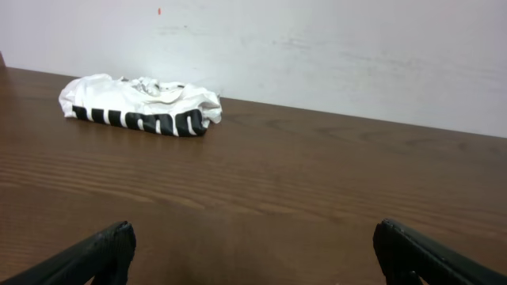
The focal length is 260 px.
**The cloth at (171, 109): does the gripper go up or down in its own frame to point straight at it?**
Down.

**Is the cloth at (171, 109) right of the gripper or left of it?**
Left.

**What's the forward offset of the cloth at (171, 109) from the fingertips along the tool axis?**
About 14.1 in.

